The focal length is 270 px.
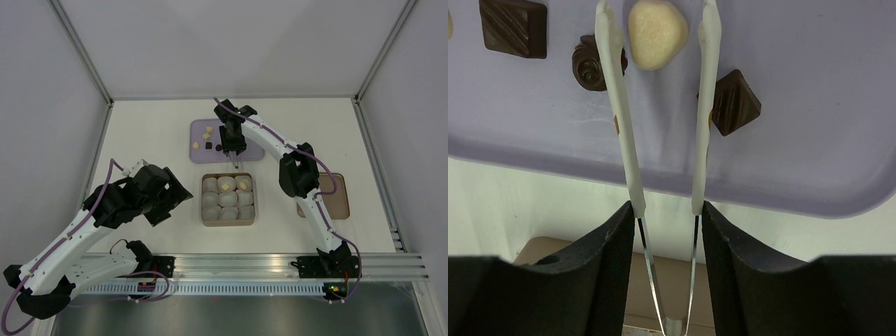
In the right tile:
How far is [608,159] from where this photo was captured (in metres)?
0.181

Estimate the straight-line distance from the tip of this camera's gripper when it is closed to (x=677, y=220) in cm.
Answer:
6.0

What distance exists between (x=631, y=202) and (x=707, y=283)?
11.1 cm

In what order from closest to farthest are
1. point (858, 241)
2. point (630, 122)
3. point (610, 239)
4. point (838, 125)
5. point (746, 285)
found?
point (746, 285)
point (610, 239)
point (630, 122)
point (838, 125)
point (858, 241)

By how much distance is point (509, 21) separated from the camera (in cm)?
12.7

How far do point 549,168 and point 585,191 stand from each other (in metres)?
0.031

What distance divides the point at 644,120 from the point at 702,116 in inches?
1.63

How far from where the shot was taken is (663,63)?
0.135m

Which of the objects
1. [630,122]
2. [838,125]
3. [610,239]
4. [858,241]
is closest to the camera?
[610,239]

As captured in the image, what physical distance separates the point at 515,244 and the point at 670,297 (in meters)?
0.142

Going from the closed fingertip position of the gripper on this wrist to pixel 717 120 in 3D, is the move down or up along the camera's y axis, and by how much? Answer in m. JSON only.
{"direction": "up", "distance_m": 0.047}

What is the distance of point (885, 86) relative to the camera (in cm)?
14.5

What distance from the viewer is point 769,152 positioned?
0.170 meters

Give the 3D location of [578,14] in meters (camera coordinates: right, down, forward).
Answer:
(-0.047, -0.079, 0.138)

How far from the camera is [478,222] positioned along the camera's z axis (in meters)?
0.224

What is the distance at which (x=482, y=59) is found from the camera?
15.3 cm

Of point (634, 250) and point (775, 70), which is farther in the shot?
point (634, 250)

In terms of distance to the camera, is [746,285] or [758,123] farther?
[758,123]

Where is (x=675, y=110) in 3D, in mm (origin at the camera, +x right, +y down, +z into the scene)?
(2, -34, 161)

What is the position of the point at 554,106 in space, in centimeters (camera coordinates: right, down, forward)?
(-7.0, -3.8, 16.4)

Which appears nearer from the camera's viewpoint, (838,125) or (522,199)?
(838,125)

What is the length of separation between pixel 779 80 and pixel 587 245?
0.419ft

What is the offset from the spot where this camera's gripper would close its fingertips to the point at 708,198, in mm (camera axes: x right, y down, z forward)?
(27, -1, 31)

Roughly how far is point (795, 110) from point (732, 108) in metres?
0.041

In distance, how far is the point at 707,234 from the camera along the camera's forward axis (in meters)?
0.118

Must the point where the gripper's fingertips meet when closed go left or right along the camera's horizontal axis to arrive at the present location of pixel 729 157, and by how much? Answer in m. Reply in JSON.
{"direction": "right", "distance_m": 0.039}

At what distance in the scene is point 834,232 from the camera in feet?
0.659
